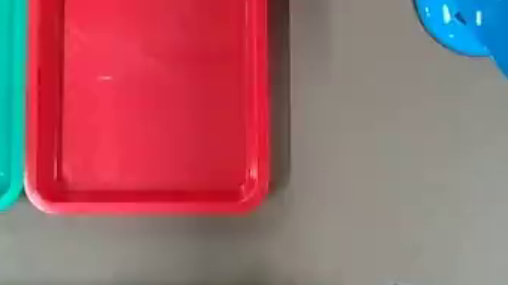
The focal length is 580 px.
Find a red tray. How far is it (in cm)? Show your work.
Position in the image: (147, 86)
Opposite edges: (29, 61), (267, 61)
Size in the image = 267 − 29 = 238 px
Actual size ≈ 25.8 cm
Depth = focal length × actual size / size in the image = 580 × 25.8 / 238 = 62.9 cm
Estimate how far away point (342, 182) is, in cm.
63.4
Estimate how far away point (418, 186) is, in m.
0.631
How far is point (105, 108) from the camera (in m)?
0.649
